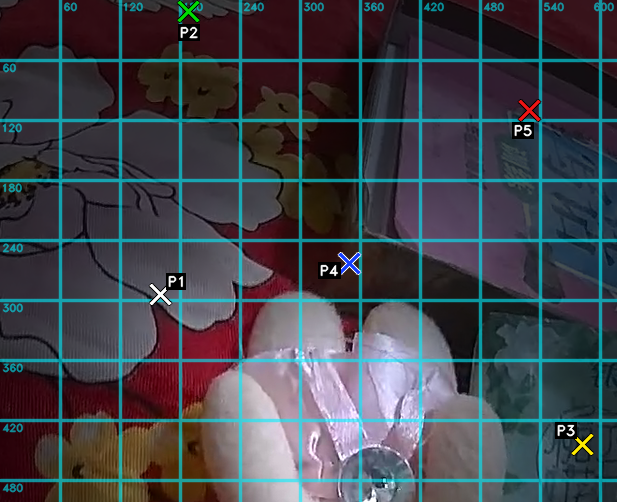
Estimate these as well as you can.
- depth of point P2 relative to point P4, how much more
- 10.2 centimetres
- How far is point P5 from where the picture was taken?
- 30.0 centimetres
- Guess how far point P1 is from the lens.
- 13.6 centimetres
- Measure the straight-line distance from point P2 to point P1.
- 17.1 centimetres
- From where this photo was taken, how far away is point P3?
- 11.3 centimetres
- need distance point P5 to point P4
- 20.5 centimetres
